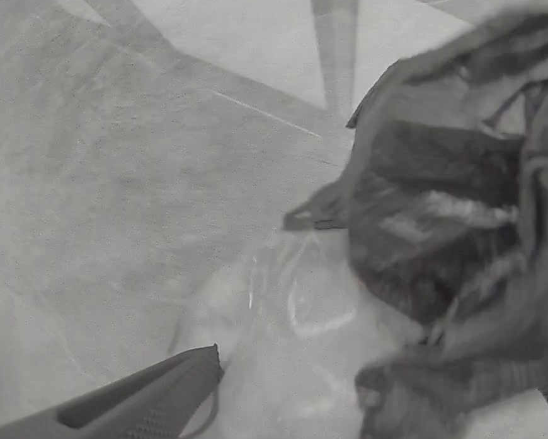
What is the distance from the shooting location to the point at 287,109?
8.37 inches

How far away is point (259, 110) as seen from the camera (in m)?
0.218

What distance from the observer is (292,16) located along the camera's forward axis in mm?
209

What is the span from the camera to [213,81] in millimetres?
228

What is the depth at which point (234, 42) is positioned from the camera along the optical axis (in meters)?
0.222

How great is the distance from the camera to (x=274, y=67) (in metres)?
0.213

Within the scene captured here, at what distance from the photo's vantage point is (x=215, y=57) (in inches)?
8.95

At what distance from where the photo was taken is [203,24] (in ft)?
0.752

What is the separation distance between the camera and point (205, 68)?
0.230 meters
